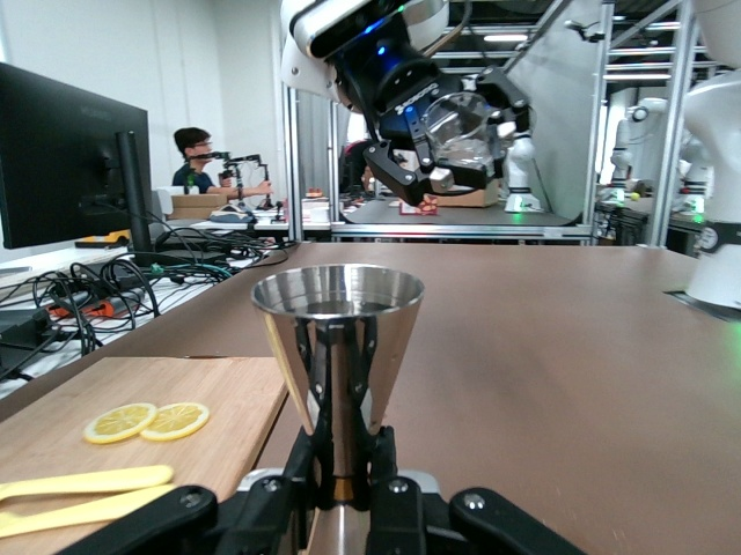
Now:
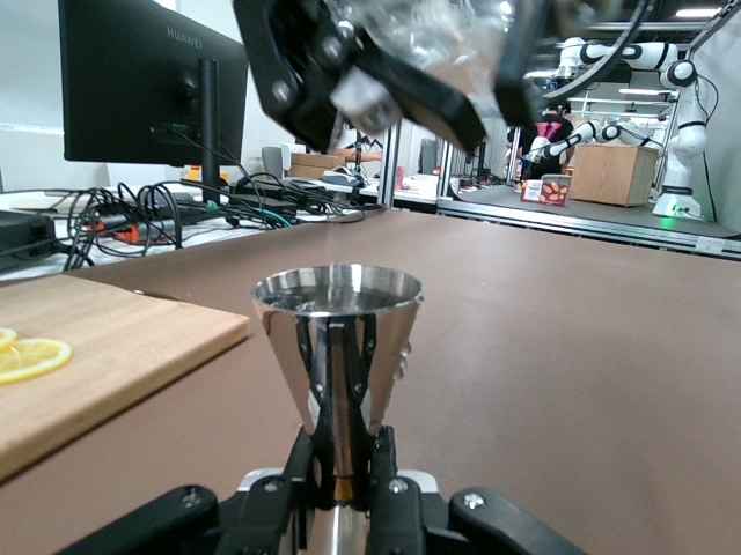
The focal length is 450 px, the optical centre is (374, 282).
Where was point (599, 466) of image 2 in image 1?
[557, 394]
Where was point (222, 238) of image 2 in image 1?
[185, 298]
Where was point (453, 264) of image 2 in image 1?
hidden
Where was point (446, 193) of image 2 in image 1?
[338, 218]
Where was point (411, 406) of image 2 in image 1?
[439, 389]
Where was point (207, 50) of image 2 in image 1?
[116, 121]
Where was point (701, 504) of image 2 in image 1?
[610, 399]
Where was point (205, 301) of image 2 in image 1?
[236, 353]
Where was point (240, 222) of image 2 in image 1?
[185, 280]
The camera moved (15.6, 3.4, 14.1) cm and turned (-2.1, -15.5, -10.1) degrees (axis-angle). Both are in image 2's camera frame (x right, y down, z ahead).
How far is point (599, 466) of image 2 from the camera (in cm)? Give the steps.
In image 1: (557, 394)
Lens distortion: small
Without the rotation = (557, 394) rotated by (2.1, 15.5, 10.1) degrees = (691, 440)
Parallax in x = 691 - 599 = 92 px
Pixels from centre = 691 - 374 = 317 px
Depth = (focal length * move right - pixels from centre * move ahead) / parallax = (450 * 15.6 - 317 * 14.1) / 92 = (7020 - 4469.7) / 92 = 2550.3 / 92 = 27.7 cm
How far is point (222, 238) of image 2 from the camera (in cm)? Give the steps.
In image 1: (185, 298)
Lens distortion: small
Without the rotation = (185, 298) rotated by (2.1, 15.5, 10.1) degrees = (317, 260)
Parallax in x = 317 - 222 = 95 px
Pixels from centre = 317 - 374 = -57 px
Depth = (focal length * move right - pixels from centre * move ahead) / parallax = (450 * 15.6 - (-57) * 14.1) / 95 = (7020 - (-803.7)) / 95 = 7823.7 / 95 = 82.4 cm
